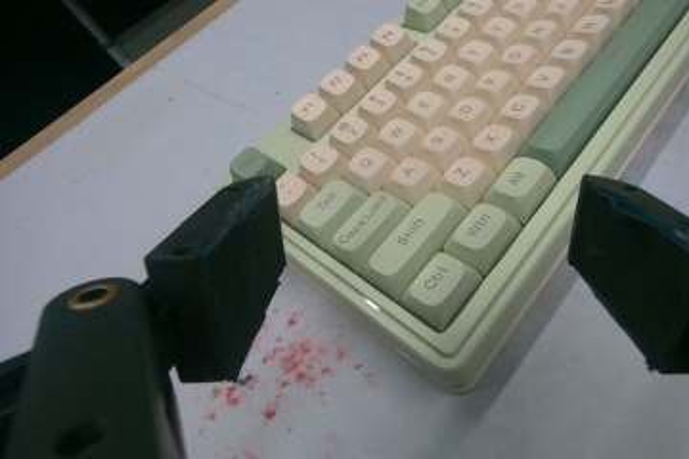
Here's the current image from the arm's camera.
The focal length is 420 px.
> Is the Ctrl key @ (x=446, y=282) too wide to be grasped by fingers that can open only to 3cm? Yes or no?
no
> To put the Ctrl key @ (x=446, y=282) where the green space bar @ (x=559, y=138) is, should it go right or left in the photo?
right
> Which direction on screen, down or up, brings the Ctrl key @ (x=446, y=282) to the green space bar @ (x=559, y=138)?
up
> From the keyboard @ (x=496, y=98), is the Ctrl key @ (x=446, y=282) down or up in the frame?
down
